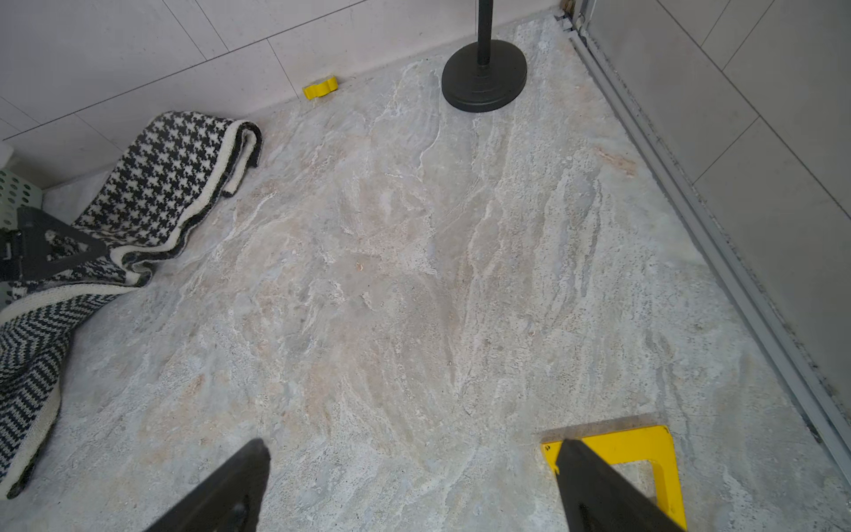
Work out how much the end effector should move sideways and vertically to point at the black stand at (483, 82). Right 9.1 centimetres, up 13.1 centimetres.
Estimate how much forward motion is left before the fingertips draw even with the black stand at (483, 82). 41.6 centimetres.
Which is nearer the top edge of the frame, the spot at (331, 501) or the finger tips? The finger tips.
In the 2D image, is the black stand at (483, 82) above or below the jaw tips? Above.
